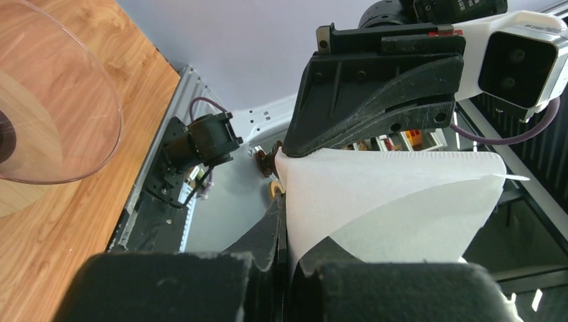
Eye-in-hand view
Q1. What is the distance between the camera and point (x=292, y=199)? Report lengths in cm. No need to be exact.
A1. 12 centimetres

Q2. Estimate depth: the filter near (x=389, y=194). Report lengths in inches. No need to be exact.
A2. 4 inches

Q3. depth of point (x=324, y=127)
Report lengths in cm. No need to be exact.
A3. 17 centimetres

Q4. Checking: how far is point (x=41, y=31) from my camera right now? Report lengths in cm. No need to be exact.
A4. 19 centimetres

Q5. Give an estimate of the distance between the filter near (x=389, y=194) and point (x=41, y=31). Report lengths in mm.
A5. 242 millimetres

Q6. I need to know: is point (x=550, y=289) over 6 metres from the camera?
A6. No

